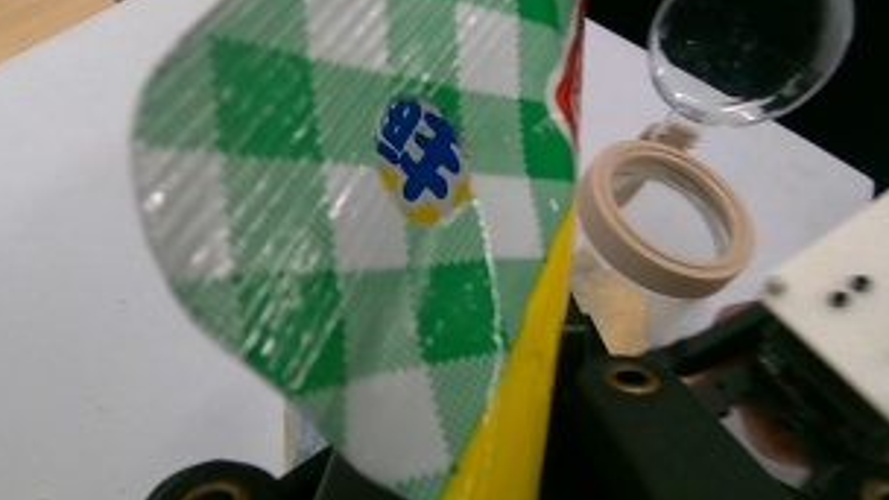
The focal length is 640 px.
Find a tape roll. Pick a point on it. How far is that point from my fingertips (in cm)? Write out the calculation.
Where the fingertips would meet: pixel (474, 280), depth ≈ 11.2 cm
Tape roll: pixel (636, 162), depth ≈ 30.0 cm
Ahead = object depth - fingertip depth = 30.0 - 11.2 = 18.8 cm
Right of the fingertips ≈ 9.3 cm
Down from the fingertips ≈ -5.3 cm
Total distance = sqrt(ahead^2 + right^2 + down^2) = sqrt(18.8^2 + 9.3^2 + (-5.3)^2) = 21.6 cm
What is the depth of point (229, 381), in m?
0.28
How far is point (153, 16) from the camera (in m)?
0.40
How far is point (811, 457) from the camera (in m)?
0.21
